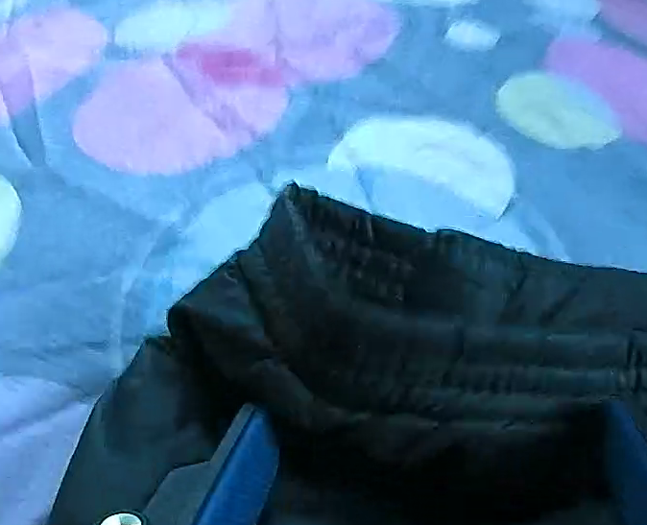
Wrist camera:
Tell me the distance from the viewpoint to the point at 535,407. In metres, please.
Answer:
about 0.117 metres
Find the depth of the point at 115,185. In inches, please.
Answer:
about 9.8 inches
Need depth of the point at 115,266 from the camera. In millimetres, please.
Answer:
about 216 millimetres
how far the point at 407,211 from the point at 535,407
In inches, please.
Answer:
about 5.2 inches
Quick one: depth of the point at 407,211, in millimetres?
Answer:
about 237 millimetres
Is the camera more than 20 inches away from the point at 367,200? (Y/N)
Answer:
N
